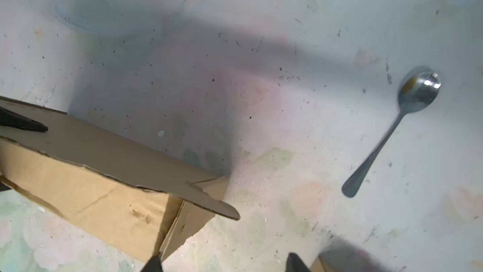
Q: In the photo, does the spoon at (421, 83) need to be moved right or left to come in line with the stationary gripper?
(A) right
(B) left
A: B
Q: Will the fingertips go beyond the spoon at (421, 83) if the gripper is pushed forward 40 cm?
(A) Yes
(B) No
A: A
